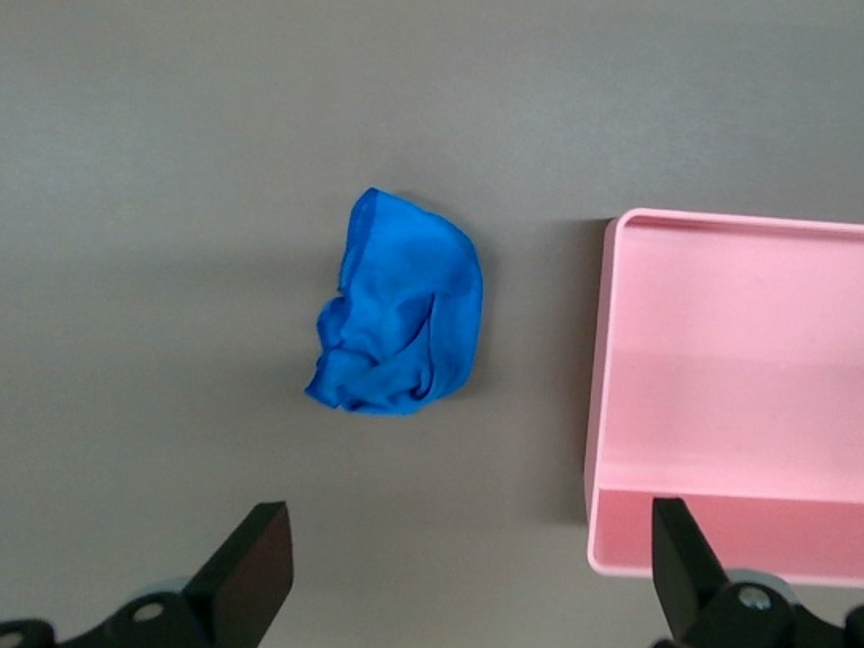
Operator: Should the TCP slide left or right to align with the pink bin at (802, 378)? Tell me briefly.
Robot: Easy: right.
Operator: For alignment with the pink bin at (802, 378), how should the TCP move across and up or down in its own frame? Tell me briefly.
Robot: Shift 24.6 cm to the right and 5.1 cm down.
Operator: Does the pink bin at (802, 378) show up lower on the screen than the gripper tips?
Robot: No.
